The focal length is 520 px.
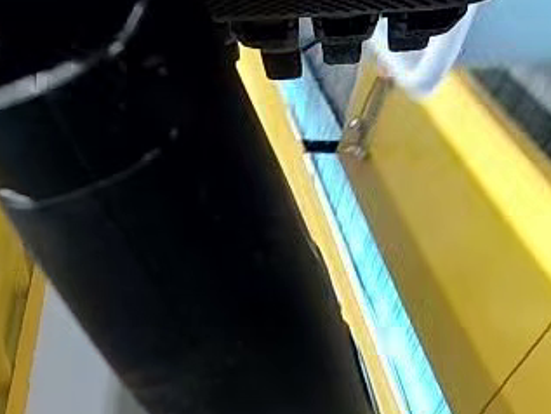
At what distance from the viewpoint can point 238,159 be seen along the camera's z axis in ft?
0.198

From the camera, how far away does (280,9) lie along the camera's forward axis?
0.076m

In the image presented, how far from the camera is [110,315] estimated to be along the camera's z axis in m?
0.064

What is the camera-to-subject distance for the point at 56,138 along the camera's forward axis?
5.2 cm

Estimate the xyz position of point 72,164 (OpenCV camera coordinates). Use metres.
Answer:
(-0.020, -0.004, 0.054)

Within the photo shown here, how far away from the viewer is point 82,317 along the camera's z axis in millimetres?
67

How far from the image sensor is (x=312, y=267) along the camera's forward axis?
0.233ft

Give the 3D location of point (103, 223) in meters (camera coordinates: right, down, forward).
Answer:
(-0.018, 0.002, 0.057)

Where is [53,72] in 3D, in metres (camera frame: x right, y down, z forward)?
(-0.021, -0.013, 0.051)

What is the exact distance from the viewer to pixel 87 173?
0.177 feet

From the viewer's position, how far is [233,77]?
0.061 m

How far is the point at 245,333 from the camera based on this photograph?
6.7 centimetres
